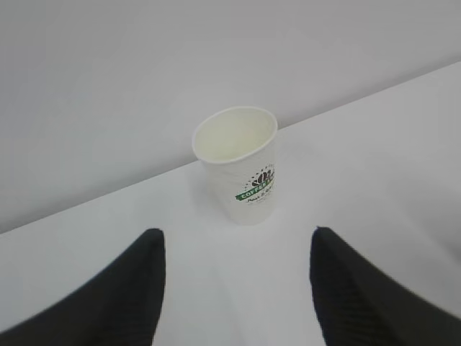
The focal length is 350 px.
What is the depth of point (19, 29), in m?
0.344
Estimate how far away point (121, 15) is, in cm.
36.8
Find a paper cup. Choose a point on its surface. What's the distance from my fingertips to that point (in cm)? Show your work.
Where the fingertips would meet: pixel (237, 254), depth ≈ 12.0 cm
Paper cup: pixel (238, 165), depth ≈ 32.4 cm
Ahead = object depth − fingertip depth = 32.4 − 12.0 = 20.4 cm
Right of the fingertips ≈ 0.5 cm
Down from the fingertips ≈ -2.8 cm
Total distance = √(ahead² + right² + down²) = √(20.4² + 0.5² + (-2.8)²) = 20.6 cm
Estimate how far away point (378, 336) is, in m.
0.070
